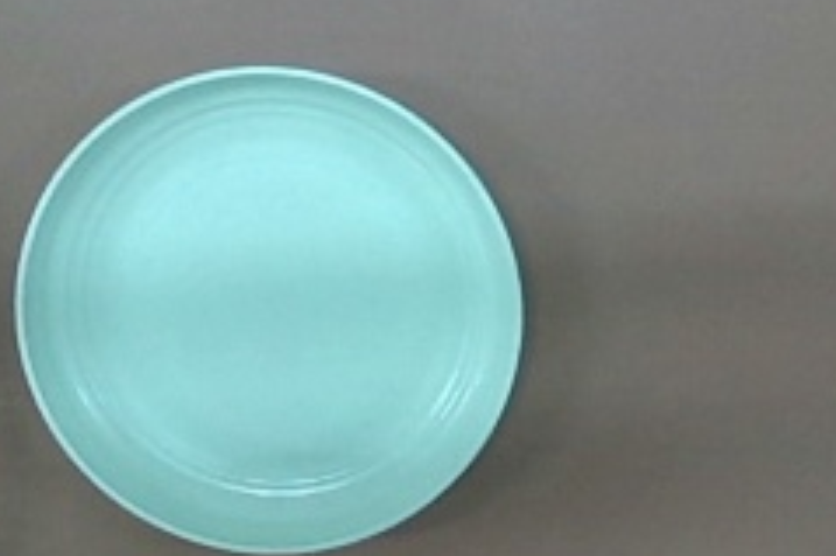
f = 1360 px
**Question:** Check this for me: is the pale mint-green plate at pixel (271, 298) wider than 150 millimeters? Write 1 for yes and 0 for no.
**Answer:** 1

**Question:** Does the pale mint-green plate at pixel (271, 298) have to shift right or left so it's in the horizontal middle of the photo?
**Answer:** right

